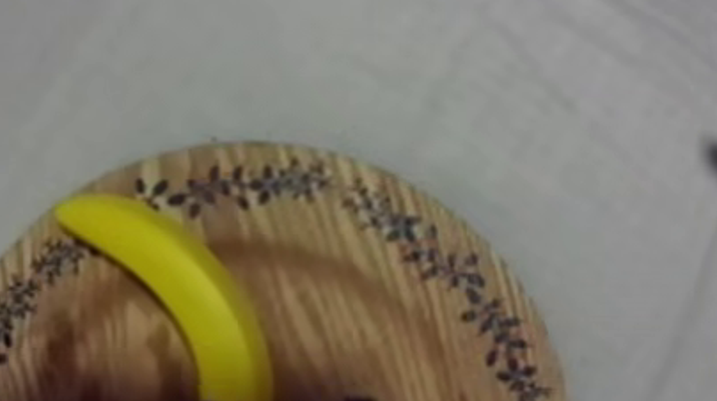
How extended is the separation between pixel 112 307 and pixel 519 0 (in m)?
0.28

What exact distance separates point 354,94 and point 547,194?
0.12m

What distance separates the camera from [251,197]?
1.121 ft

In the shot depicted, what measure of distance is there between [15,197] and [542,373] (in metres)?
0.29

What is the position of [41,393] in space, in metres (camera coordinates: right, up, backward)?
(-0.160, -0.098, -0.314)

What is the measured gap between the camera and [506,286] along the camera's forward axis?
0.33 m

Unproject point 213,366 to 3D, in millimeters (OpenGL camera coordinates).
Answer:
(-67, -77, -309)

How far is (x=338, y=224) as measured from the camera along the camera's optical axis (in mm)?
340

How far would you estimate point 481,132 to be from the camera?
1.198ft

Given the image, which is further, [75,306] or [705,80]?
[705,80]

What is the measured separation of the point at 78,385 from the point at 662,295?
314 millimetres

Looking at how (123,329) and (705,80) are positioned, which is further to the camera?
(705,80)

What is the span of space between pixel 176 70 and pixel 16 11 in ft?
0.38

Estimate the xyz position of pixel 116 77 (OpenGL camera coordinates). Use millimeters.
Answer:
(-134, 71, -364)

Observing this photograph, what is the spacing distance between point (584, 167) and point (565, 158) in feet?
0.04

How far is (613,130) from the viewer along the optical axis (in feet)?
1.21

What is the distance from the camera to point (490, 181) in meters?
0.36

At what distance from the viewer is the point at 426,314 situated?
0.33 meters

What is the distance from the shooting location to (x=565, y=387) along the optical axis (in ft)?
1.10

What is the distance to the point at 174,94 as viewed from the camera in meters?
0.36
